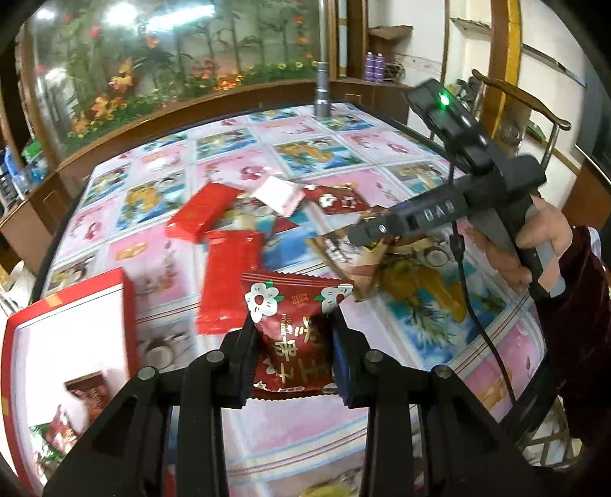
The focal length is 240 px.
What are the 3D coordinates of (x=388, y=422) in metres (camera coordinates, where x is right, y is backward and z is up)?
(0.024, -0.045, -0.044)

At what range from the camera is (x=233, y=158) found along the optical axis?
38.3 centimetres

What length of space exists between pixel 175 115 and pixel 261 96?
49.0cm

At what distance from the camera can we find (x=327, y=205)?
0.25 meters

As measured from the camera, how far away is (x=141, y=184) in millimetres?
356

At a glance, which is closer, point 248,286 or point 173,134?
point 248,286

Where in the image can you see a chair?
(523, 97)

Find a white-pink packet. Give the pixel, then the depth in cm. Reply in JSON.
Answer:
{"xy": [279, 195], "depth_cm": 27.2}

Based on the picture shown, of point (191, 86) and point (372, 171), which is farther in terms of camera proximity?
point (191, 86)

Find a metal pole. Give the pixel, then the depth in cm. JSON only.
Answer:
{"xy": [323, 77], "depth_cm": 45.5}

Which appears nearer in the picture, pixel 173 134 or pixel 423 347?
pixel 423 347

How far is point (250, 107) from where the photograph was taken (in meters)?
1.13

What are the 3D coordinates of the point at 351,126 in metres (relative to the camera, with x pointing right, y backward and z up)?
(0.134, -0.482, 0.288)

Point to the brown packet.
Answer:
(344,264)

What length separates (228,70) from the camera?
985 millimetres

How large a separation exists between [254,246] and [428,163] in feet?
1.16

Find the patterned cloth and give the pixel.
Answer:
(500, 343)

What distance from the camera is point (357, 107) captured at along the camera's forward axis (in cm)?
59.6

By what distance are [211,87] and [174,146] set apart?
2.856 ft

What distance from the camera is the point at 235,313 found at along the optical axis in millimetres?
179

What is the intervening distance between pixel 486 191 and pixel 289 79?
143.5cm

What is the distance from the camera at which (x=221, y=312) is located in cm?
17.9
